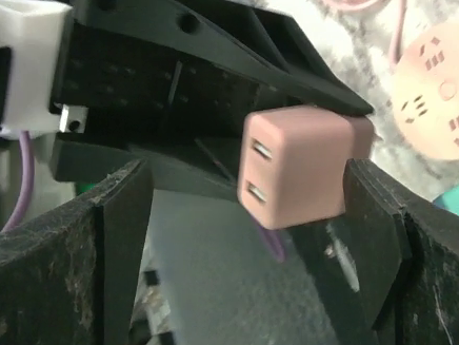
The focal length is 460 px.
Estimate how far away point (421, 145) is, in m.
0.37
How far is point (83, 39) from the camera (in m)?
0.19
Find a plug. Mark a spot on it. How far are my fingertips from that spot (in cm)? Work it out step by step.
Where the fingertips would meet: at (249, 167), depth ≈ 14.9 cm
Plug: at (302, 139), depth ≈ 16.0 cm
Ahead = object depth - fingertip depth = 16.0 - 14.9 = 1.1 cm
Right of the fingertips ≈ 1.8 cm
Down from the fingertips ≈ -0.8 cm
Distance = √(ahead² + right² + down²) = √(1.1² + 1.8² + (-0.8)²) = 2.3 cm
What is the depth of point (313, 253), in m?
0.50
